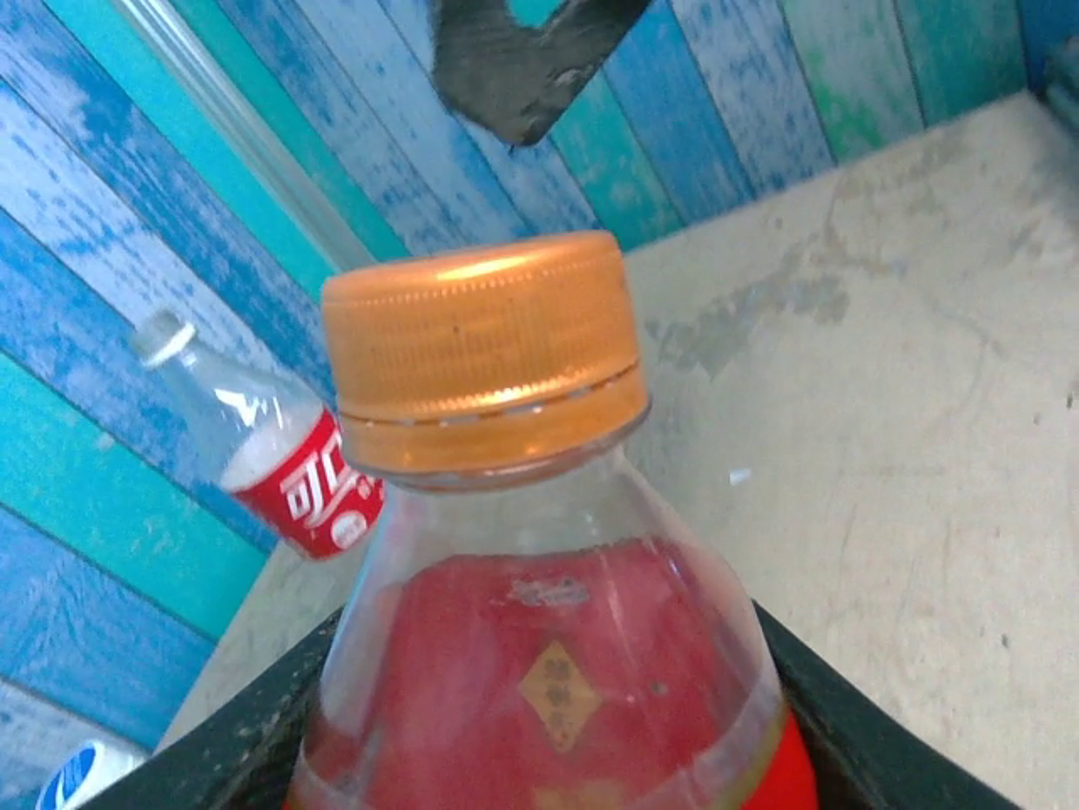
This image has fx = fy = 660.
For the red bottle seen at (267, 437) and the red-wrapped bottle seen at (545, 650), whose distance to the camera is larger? the red bottle
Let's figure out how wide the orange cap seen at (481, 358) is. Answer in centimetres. about 1.8 centimetres
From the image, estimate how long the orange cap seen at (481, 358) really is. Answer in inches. about 1.1 inches
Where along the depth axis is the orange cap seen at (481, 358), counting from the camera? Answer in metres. about 0.053 metres
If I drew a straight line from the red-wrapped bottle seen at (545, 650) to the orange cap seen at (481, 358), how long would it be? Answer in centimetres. about 2.7 centimetres
